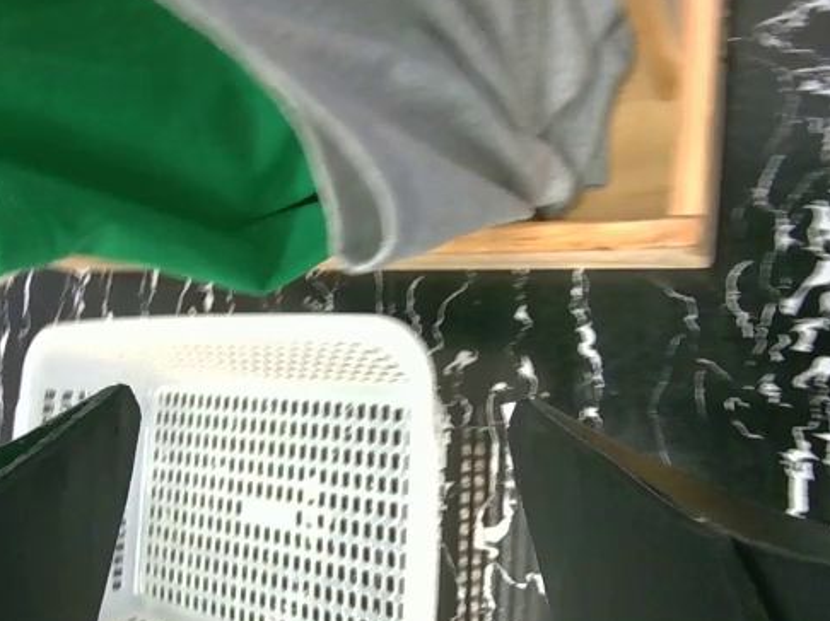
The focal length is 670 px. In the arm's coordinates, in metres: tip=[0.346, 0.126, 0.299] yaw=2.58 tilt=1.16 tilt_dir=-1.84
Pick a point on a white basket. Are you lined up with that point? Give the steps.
White basket: at (270, 594)
Where the gripper would land if it went straight down: (601, 439)
Gap right in the image ≈ -0.237 m
Gap up in the image ≈ -0.106 m
Image right, in the arm's axes = (cos(yaw), sin(yaw)) = (cos(2.58), sin(2.58)) = (-0.846, 0.533)
Image up, in the arm's axes = (-sin(yaw), cos(yaw)) = (-0.533, -0.846)
Move = gap right · image right + gap up · image up = -0.237 · (-0.846, 0.533) + (-0.106) · (-0.533, -0.846) = (0.257, -0.037) m
New position = tip + move = (0.346, 0.126) + (0.257, -0.037) = (0.603, 0.089) m
Distance to move = √(0.257² + (-0.037)²) = 0.260 m
Lined up (within 0.02 m)? 0.260 ≥ 0.02, so no
